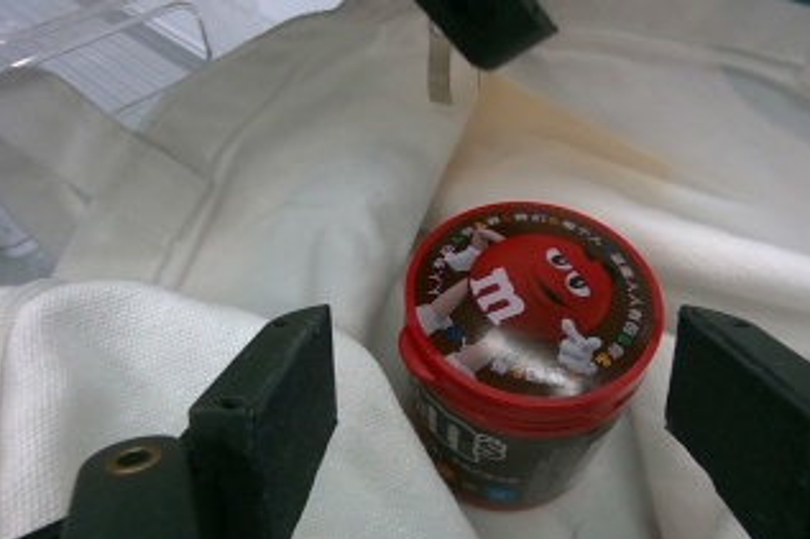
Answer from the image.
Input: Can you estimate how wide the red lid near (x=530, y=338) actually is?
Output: 6.2 cm
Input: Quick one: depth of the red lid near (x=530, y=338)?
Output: 12.6 cm
